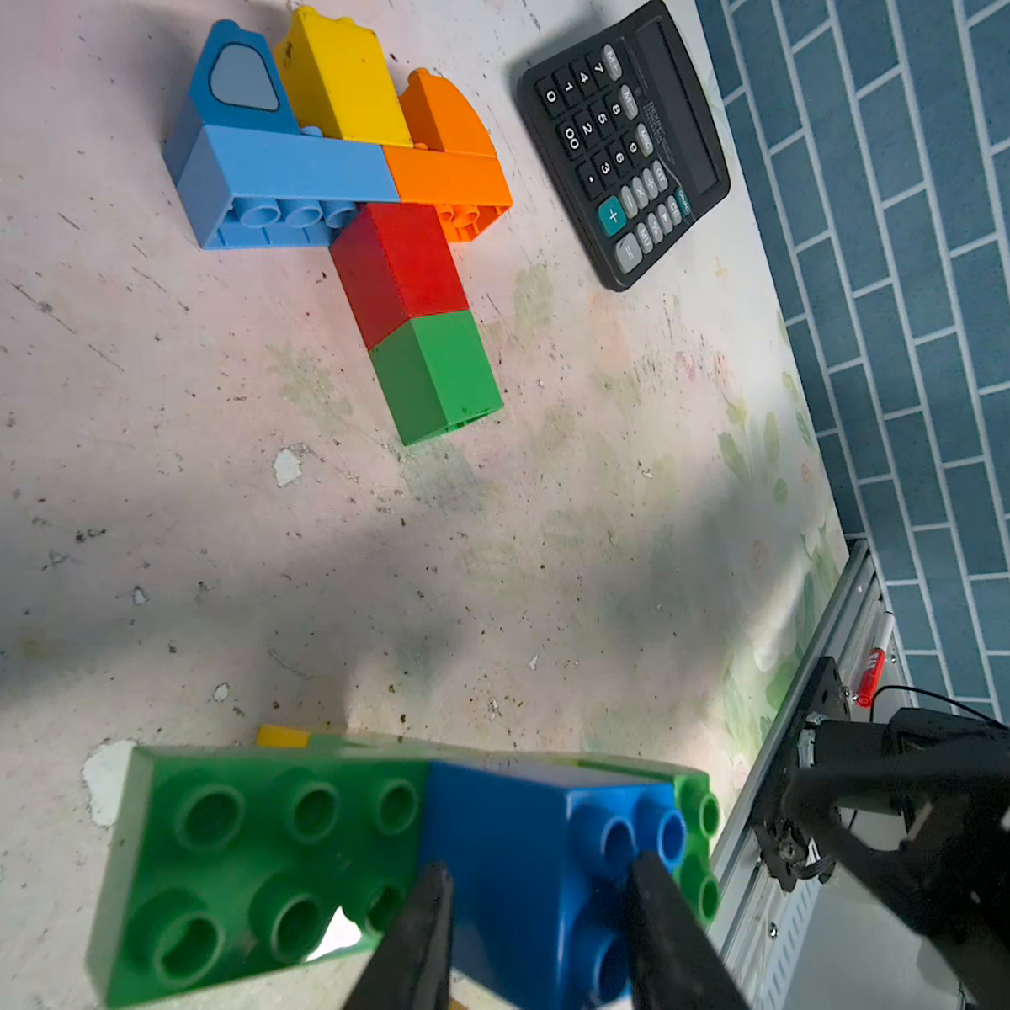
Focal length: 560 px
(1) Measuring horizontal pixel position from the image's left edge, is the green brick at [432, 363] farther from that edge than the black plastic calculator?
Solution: no
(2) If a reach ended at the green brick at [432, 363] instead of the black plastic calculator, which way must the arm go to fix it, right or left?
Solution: right
